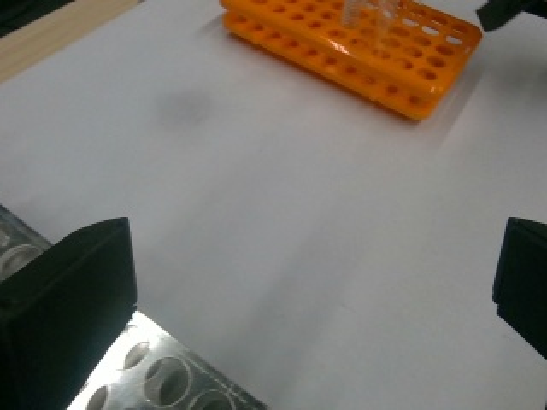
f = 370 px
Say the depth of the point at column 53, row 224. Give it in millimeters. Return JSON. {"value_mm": 272}
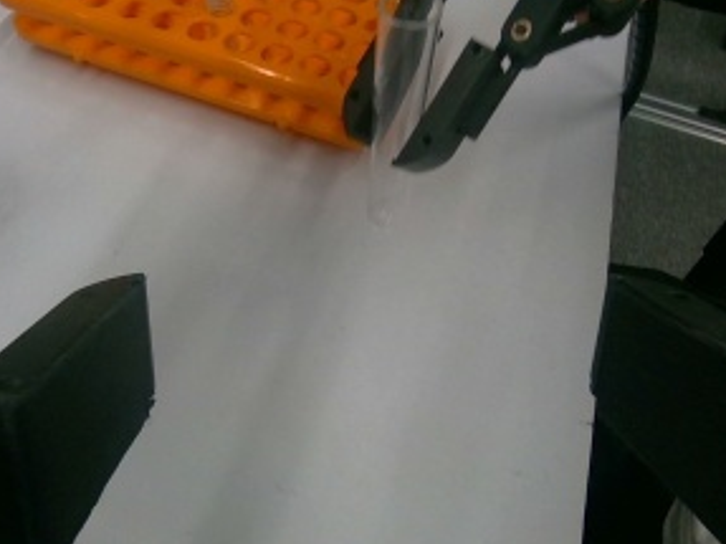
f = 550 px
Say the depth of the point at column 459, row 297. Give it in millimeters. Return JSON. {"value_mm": 297}
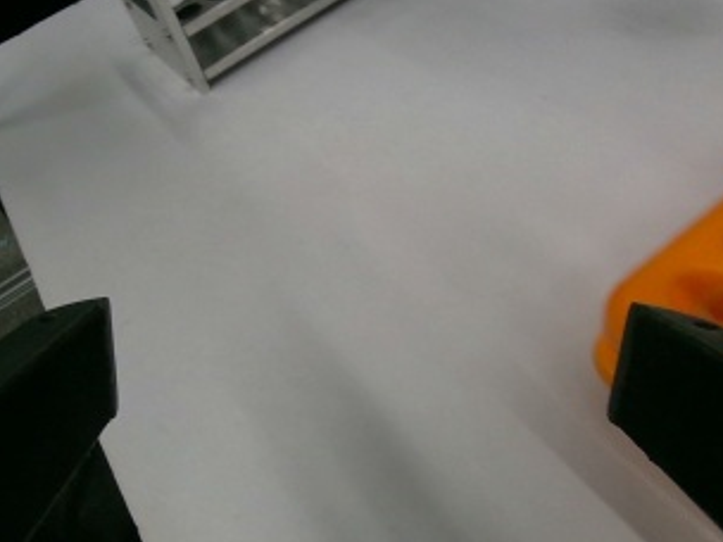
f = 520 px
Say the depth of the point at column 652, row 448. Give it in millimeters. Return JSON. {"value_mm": 88}
